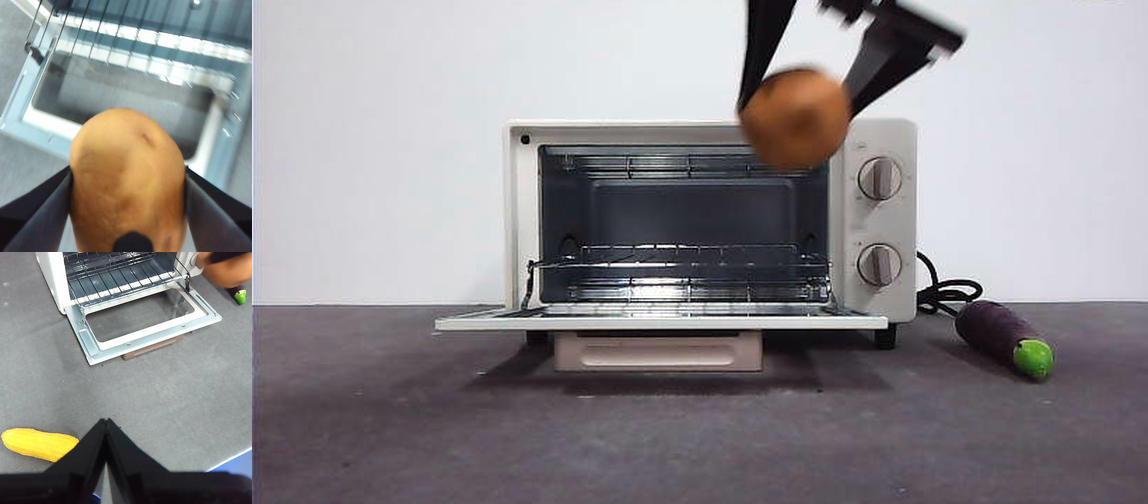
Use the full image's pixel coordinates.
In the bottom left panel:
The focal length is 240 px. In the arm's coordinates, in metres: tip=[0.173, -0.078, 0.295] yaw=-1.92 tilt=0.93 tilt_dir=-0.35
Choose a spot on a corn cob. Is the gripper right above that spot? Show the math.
Corn cob: at (39, 443)
Where the gripper would land: (108, 499)
Gap right in the image ≈ -0.107 m
Gap up in the image ≈ 0.074 m
Image right, in the arm's axes = (cos(yaw), sin(yaw)) = (cos(-1.92), sin(-1.92)) = (-0.342, -0.940)
Image up, in the arm's axes = (-sin(yaw), cos(yaw)) = (0.940, -0.342)
Move = gap right × image right + gap up × image up = -0.107 × (-0.342, -0.940) + 0.074 × (0.940, -0.342) = (0.106, 0.075) m
Goal = tip + move = (0.173, -0.078) + (0.106, 0.075) = (0.279, -0.003) m
Length of the move = √(0.106² + 0.075²) = 0.130 m
Lined up (within 0.02 m)? 0.130 ≥ 0.02, so no
